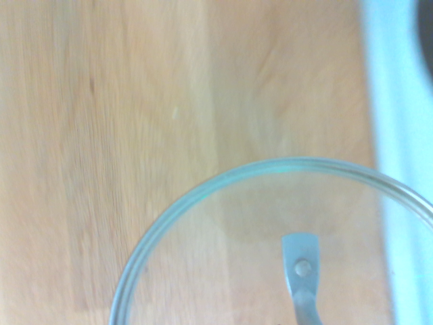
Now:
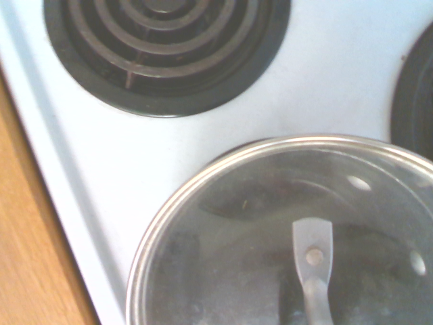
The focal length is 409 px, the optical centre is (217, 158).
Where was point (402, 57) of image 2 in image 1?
out of view
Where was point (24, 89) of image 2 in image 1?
[380, 84]
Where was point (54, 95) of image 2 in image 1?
[409, 100]
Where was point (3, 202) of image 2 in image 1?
[342, 199]
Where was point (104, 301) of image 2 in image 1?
out of view
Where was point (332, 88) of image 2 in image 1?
out of view
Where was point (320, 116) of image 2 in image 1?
out of view
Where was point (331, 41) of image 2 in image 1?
out of view
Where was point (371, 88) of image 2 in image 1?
out of view
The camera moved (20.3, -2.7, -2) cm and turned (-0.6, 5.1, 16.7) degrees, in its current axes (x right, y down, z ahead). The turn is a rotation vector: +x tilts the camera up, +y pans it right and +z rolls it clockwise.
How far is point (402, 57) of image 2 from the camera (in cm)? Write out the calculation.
Same point in image 1: out of view, so can't triangulate
Depth by eye ≈ 31.3 cm
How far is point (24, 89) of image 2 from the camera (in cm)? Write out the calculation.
Same point in image 1: (380, 84)
Lens distortion: small
Without the rotation = (380, 84) rotated by (0.6, -5.1, -16.7) degrees = (312, 44)
Disparity in x = 312 - 24 = 288 px
Pixels from centre = 312 - 217 = 95 px
Depth = (focal length · move right - pixels from centre · move ahead) / disparity = (409 · 20.3 - 95 · (-2)) / 288 = (8302.7 - (-190)) / 288 = 8492.7 / 288 = 29.5 cm
